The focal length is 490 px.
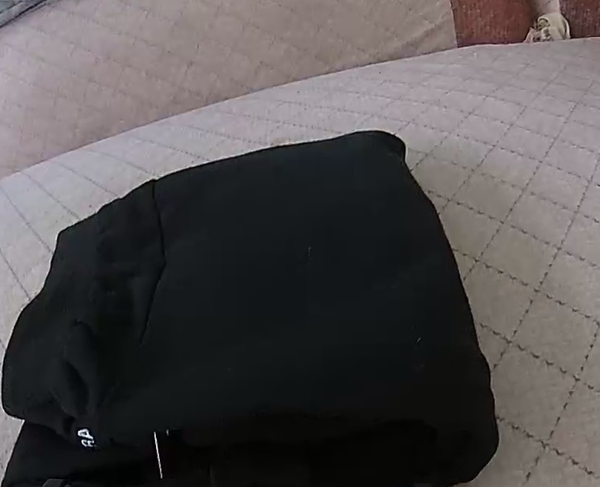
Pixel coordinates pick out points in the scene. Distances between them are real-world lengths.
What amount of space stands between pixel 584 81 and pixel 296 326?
15.10 inches

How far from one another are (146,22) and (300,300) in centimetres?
45.4

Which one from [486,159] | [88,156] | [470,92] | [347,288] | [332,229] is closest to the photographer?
[347,288]

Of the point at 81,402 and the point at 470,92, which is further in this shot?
the point at 470,92

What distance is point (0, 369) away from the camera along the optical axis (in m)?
0.260

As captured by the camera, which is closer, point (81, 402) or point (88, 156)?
point (81, 402)

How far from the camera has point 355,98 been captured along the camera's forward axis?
1.352ft

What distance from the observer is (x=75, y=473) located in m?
0.160

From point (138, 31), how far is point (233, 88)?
12.8 cm

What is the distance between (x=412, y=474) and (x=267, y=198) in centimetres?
13.1

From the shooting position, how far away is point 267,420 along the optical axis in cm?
13.6

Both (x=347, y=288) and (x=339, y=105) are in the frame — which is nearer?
(x=347, y=288)

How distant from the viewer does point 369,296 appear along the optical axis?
0.536 ft

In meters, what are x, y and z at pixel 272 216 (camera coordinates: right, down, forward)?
(-0.011, -0.012, 0.207)

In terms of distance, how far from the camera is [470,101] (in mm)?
364

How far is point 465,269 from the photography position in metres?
0.230

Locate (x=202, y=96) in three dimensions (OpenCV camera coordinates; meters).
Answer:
(-0.106, -0.173, 0.535)

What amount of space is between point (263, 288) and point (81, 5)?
1.645ft

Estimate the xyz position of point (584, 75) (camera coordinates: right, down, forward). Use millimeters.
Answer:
(266, -172, 384)

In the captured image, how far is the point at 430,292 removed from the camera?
16.1cm

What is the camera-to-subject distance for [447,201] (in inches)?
10.73

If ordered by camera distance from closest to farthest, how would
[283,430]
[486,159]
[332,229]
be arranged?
[283,430], [332,229], [486,159]

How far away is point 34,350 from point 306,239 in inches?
4.94
